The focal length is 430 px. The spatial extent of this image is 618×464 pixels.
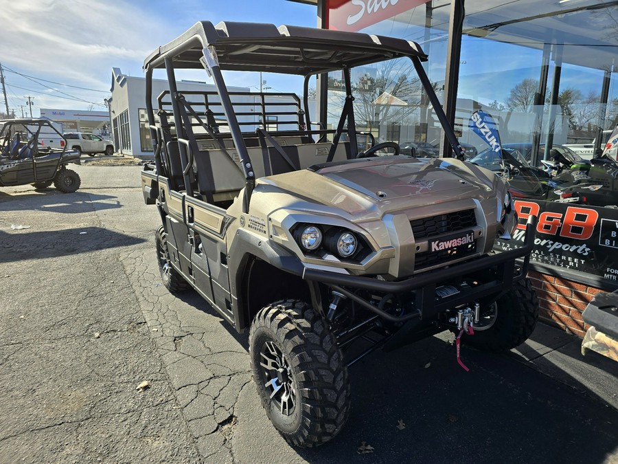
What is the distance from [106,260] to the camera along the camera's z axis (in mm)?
6062

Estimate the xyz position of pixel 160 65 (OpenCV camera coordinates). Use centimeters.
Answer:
(-127, -141, 362)

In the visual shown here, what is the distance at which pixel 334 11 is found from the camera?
7391 millimetres

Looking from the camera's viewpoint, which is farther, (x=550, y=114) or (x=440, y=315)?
(x=550, y=114)

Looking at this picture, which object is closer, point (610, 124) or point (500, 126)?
point (610, 124)

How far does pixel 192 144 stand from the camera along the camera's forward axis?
336 centimetres

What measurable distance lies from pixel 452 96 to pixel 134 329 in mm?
4164

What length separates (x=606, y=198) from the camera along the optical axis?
11.8 ft

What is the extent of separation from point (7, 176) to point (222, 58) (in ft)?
35.0

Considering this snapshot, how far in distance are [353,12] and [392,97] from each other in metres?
1.88

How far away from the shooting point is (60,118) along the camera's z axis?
2785 inches

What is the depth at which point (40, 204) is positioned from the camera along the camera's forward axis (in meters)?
10.9

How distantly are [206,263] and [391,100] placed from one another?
4002mm

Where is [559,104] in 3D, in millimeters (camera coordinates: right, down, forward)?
(2419, -1224, 4105)

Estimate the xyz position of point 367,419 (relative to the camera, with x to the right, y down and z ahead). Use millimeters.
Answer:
(372, 1189, 2701)

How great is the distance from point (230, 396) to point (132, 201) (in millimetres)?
9746

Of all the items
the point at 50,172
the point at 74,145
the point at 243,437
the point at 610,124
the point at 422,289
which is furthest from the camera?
the point at 74,145

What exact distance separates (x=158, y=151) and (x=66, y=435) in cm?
254

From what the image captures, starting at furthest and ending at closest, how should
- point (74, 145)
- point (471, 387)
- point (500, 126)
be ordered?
point (74, 145), point (500, 126), point (471, 387)

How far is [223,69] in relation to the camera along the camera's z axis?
4496 mm

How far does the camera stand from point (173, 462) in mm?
2363

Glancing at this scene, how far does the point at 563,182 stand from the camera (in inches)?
158

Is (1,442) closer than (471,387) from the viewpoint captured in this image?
Yes
